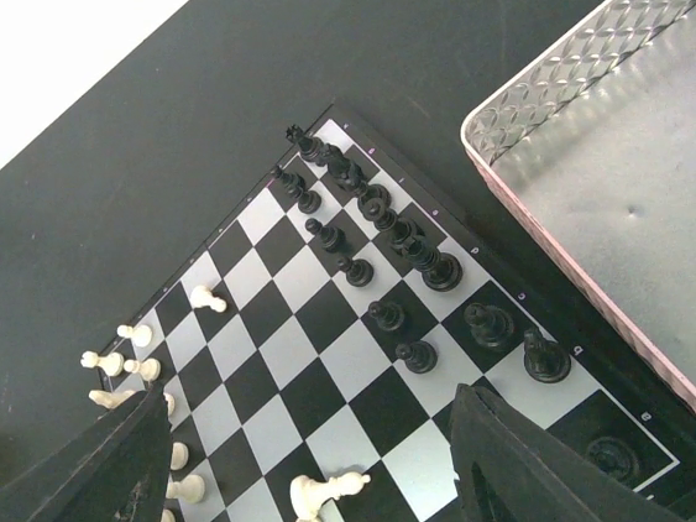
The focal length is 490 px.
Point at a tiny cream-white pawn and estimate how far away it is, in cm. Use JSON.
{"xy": [141, 334], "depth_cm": 35.8}
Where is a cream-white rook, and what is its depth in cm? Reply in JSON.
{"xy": [310, 494], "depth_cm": 23.1}
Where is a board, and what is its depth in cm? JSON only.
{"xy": [289, 386], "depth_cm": 27.1}
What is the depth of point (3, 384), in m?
0.501
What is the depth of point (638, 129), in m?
0.225
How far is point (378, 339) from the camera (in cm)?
25.0
